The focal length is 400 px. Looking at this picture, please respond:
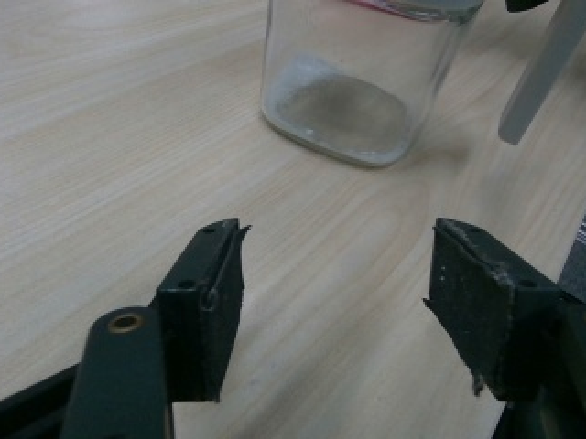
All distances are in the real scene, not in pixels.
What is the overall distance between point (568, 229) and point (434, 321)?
3.41 inches

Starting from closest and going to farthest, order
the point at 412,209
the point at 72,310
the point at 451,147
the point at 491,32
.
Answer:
the point at 72,310
the point at 412,209
the point at 451,147
the point at 491,32

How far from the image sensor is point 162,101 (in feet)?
0.588

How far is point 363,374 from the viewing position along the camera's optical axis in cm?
11.3

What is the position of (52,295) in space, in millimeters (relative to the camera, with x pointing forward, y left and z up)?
(115, 69, -22)

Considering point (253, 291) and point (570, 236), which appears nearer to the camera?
point (253, 291)

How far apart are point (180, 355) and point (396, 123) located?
0.127 metres

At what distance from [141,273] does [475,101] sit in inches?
7.84

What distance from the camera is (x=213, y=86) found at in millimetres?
192

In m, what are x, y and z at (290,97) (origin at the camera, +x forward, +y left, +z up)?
(0.167, 0.001, 0.051)

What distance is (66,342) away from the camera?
10.7 cm

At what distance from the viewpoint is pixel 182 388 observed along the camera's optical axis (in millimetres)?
72

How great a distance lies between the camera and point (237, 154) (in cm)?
16.4

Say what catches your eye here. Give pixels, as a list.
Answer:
- glass jar [358, 83]

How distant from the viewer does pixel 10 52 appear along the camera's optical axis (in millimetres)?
186

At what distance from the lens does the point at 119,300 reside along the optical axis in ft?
0.384

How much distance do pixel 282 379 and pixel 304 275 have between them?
1.37 inches

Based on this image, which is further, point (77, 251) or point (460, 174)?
point (460, 174)
